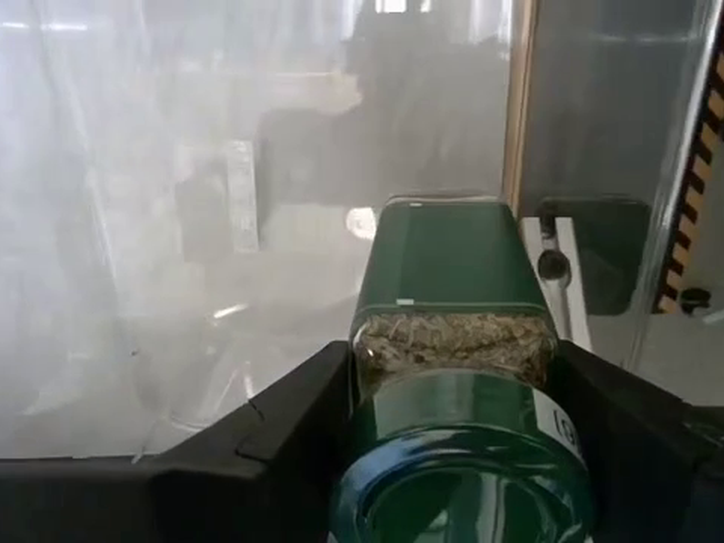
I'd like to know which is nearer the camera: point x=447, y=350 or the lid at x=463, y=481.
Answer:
The lid at x=463, y=481 is the nearer one.
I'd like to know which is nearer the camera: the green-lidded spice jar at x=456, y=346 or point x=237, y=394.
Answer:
The green-lidded spice jar at x=456, y=346 is the nearer one.
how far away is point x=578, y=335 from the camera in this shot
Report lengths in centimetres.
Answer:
It's about 16.3 cm away.
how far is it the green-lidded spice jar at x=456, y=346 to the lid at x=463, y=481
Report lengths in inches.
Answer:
The distance is about 1.1 in.
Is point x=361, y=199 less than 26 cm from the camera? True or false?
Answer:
true
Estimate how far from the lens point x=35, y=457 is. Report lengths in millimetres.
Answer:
It's about 235 mm away.
